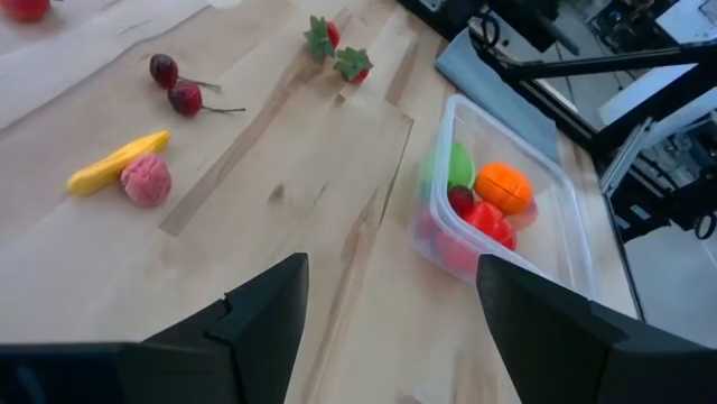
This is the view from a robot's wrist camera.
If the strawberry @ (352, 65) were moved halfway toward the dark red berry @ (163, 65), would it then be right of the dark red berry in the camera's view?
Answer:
yes
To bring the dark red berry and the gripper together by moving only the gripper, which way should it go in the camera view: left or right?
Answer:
left
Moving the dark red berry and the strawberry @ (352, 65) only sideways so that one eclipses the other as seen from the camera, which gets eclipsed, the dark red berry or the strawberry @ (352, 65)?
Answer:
the strawberry
